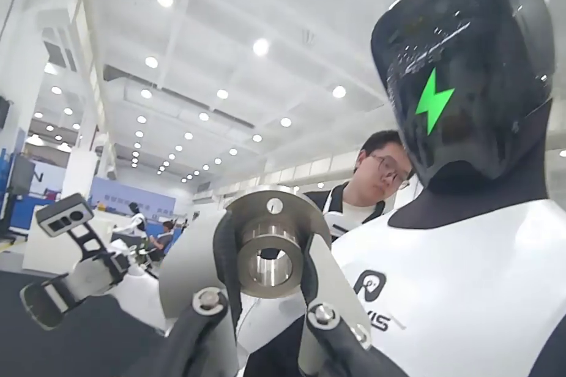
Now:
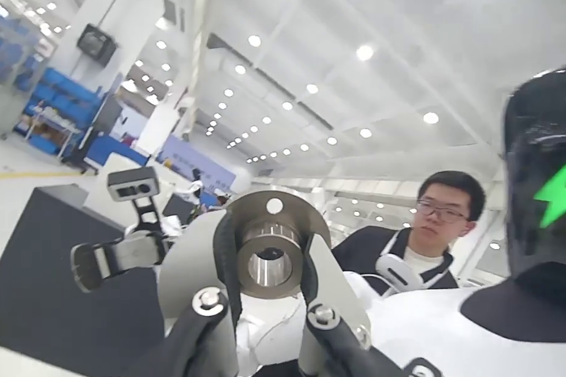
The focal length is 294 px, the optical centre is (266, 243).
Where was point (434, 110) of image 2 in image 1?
[340, 83]
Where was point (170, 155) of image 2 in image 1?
[101, 198]
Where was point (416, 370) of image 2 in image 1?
[365, 281]
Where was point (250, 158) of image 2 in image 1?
[184, 177]
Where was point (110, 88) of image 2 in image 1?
[15, 148]
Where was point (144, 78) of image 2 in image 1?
[49, 128]
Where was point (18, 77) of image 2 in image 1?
out of view
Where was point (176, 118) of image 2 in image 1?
[95, 159]
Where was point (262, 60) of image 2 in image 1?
[165, 79]
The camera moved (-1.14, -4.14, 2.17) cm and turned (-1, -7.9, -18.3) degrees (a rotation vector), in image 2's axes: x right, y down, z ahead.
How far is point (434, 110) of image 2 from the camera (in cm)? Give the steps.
In image 1: (340, 83)
Lens distortion: small
Corrected for the turn = (340, 83) rotated by (1, 7.9, 18.3) degrees = (437, 107)
Disparity in x = 437 - 434 = 3 px, too small to triangulate
Estimated depth ≈ 471.9 cm
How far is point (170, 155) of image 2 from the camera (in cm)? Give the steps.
In image 1: (101, 198)
Lens distortion: small
Corrected for the turn = (101, 198) rotated by (1, 7.9, 18.3) degrees = (171, 155)
Disparity in x = 171 - 170 = 1 px, too small to triangulate
Estimated depth ≈ 644.5 cm
